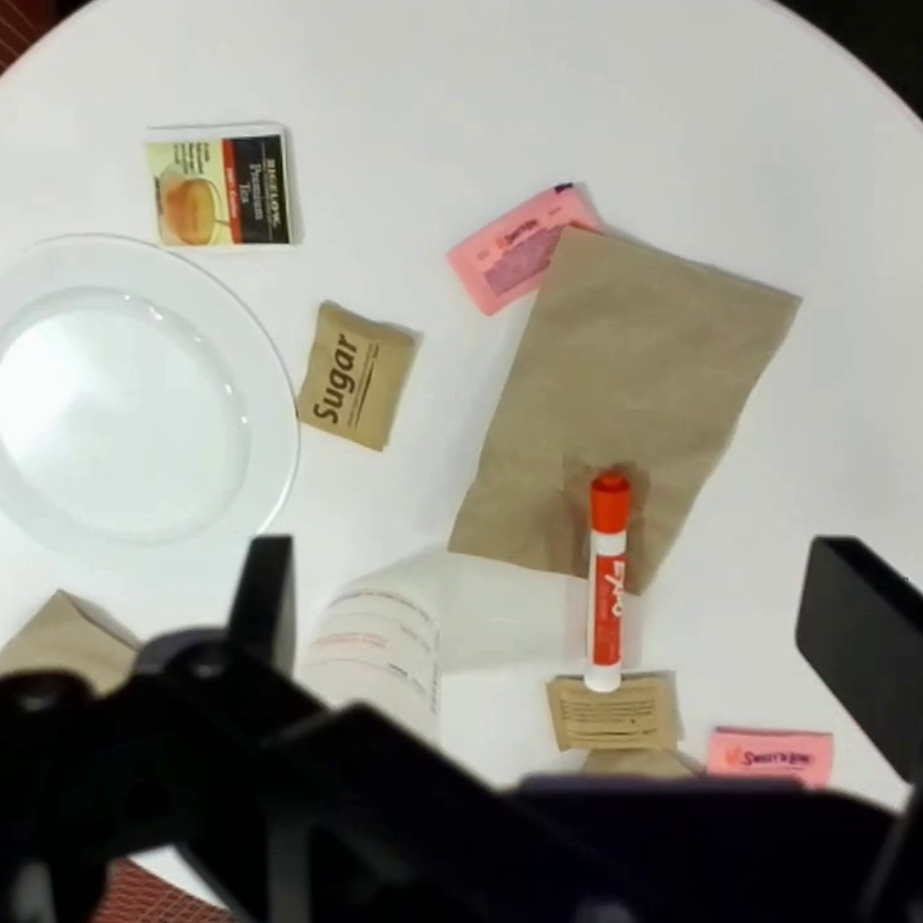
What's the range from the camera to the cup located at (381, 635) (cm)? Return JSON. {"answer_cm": 44.6}
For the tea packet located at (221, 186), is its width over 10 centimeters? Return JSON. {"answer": false}
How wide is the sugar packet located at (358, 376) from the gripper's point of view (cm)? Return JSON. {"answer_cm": 4.6}
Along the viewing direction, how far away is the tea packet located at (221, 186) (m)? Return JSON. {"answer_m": 0.417}
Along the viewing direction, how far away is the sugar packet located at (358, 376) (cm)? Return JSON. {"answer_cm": 44.4}
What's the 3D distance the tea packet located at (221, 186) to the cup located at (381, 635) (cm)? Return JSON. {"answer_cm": 21.8}
